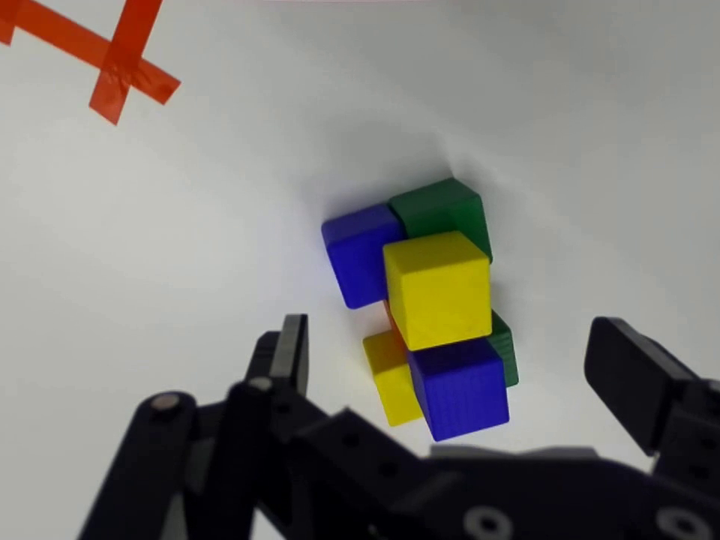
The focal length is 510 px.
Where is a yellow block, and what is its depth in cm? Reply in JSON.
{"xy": [438, 267], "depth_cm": 27.2}
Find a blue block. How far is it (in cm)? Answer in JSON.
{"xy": [361, 231], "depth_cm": 31.2}
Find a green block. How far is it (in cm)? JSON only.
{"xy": [438, 208], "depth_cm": 31.2}
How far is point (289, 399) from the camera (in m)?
0.11
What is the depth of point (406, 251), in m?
0.30
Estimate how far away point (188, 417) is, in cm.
10.3
